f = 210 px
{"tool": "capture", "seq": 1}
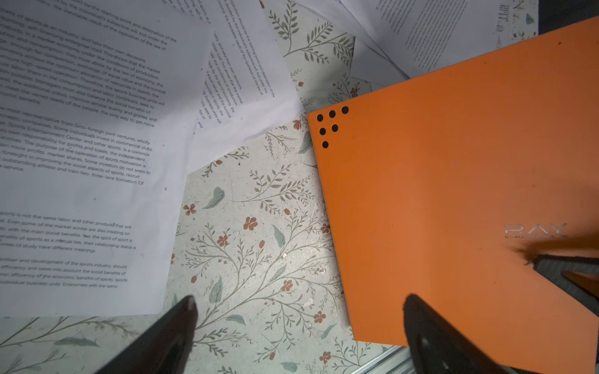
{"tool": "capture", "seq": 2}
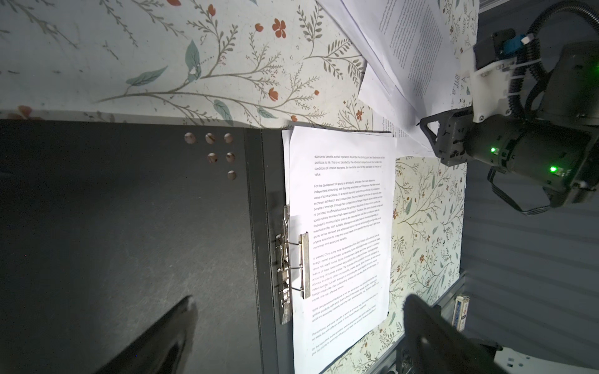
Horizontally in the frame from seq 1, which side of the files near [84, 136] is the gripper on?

right

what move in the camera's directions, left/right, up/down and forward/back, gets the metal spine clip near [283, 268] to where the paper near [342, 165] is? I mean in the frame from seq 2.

7.1 cm to the right, 10.8 cm up, 4.3 cm forward

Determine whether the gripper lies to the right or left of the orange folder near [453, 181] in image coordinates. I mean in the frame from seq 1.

left

